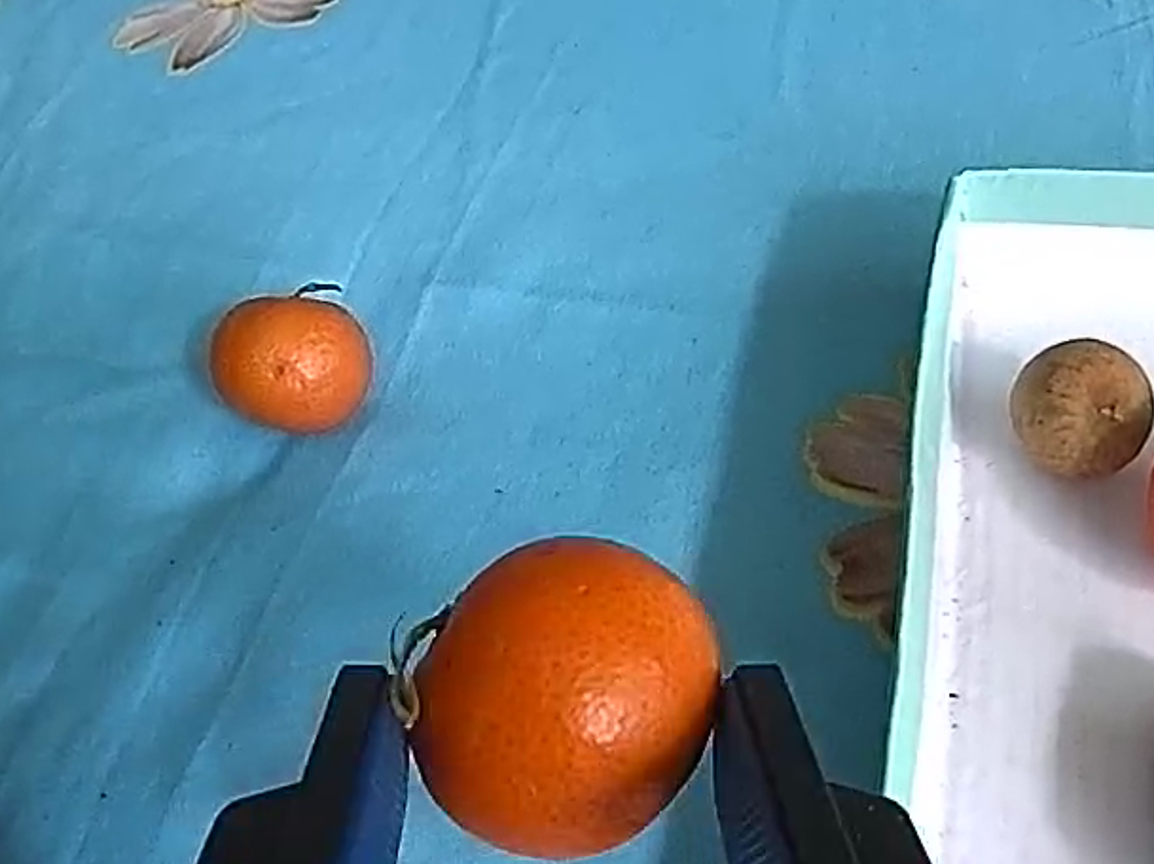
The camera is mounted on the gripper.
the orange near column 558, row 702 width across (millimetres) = 34
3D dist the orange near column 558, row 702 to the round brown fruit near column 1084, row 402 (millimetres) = 125
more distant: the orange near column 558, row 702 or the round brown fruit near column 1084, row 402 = round brown fruit
